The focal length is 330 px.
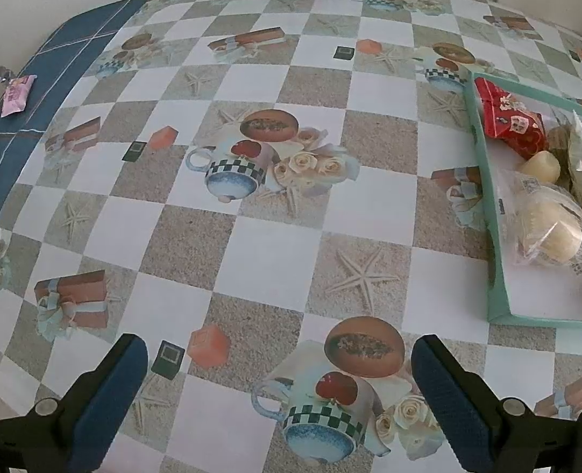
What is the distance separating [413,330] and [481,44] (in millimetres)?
365

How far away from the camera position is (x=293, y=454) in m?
0.175

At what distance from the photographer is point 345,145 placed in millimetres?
267

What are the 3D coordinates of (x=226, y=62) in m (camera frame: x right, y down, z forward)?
(-0.071, -0.198, 0.333)

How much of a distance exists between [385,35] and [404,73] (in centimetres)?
7.8

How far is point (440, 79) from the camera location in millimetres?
292

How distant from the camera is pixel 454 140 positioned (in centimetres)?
25.9

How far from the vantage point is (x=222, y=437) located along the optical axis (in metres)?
0.182

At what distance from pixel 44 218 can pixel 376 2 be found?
49.6 cm

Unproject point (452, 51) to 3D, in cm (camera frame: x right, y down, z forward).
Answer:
(19.1, -21.7, 31.1)

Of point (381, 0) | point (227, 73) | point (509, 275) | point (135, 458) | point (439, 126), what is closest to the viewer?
point (135, 458)

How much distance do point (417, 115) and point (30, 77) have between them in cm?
60.4

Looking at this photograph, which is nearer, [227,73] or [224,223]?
[224,223]

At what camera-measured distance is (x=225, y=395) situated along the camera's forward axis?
7.68 inches

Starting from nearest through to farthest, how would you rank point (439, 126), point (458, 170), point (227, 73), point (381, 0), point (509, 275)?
point (509, 275)
point (458, 170)
point (439, 126)
point (227, 73)
point (381, 0)

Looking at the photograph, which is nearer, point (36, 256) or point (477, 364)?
point (477, 364)

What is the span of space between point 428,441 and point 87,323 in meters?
0.267

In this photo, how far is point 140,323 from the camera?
22.1 cm

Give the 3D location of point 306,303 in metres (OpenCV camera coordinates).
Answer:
(0.010, 0.044, 0.217)

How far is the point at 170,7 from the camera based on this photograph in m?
0.425

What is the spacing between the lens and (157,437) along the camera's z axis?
18.3 cm

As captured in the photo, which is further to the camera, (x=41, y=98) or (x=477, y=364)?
(x=41, y=98)

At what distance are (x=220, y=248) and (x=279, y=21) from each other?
0.312 meters
